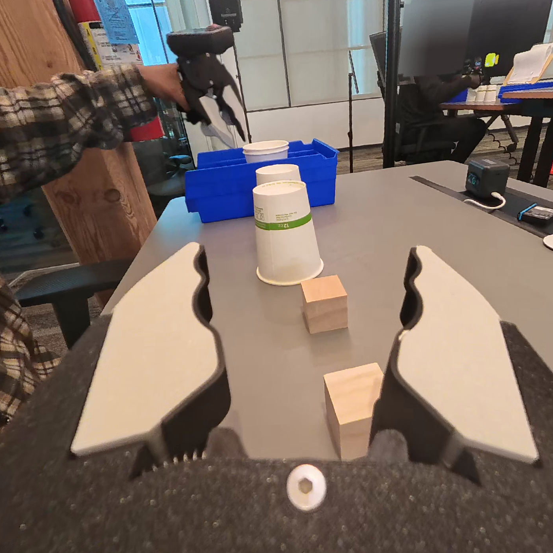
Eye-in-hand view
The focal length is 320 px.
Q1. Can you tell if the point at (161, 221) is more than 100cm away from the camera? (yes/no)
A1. No.

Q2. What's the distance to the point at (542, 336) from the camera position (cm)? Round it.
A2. 26cm.

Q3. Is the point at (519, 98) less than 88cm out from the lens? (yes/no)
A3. No.

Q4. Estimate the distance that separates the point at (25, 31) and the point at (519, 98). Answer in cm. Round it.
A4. 230cm.

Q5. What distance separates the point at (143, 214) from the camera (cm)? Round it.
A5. 93cm.

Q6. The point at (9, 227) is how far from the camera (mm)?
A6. 3369mm.

